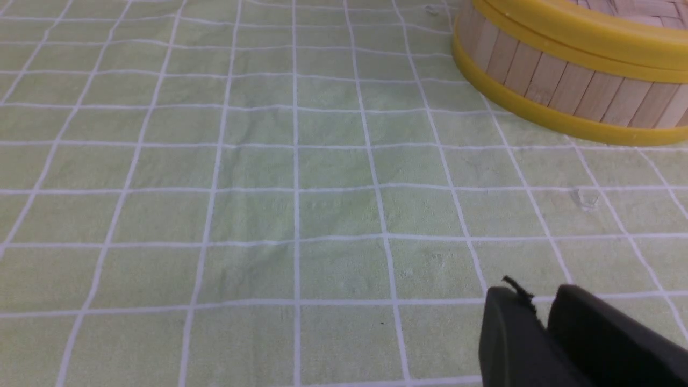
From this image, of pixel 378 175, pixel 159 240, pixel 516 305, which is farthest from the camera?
pixel 378 175

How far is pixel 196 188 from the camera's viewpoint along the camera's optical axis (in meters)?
0.28

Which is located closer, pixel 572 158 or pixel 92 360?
pixel 92 360

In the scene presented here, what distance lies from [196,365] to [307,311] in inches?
2.11

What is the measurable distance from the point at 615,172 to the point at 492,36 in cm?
12.5

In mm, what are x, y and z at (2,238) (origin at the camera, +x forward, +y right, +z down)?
(244, -173, 19)

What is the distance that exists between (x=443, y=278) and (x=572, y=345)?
148 millimetres

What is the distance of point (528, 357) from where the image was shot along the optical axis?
8.8cm

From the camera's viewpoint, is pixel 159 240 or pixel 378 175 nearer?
pixel 159 240

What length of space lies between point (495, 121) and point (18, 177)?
0.996ft

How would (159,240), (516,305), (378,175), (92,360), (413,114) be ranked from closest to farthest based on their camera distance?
1. (516,305)
2. (92,360)
3. (159,240)
4. (378,175)
5. (413,114)

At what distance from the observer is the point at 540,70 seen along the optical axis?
1.071 feet

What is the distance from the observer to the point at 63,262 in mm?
238

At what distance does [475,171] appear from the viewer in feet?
1.02

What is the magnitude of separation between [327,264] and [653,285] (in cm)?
17.3

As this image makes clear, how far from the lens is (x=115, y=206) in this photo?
0.27 m

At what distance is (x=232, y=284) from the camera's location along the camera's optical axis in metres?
0.24

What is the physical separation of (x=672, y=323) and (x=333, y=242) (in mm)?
174

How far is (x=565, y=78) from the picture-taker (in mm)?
318

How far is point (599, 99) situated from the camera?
317 millimetres

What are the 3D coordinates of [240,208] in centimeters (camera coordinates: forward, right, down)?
(27.1, -5.9, 0.5)

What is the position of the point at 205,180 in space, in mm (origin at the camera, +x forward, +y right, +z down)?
(284, -82, -11)

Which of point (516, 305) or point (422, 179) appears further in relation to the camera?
point (422, 179)
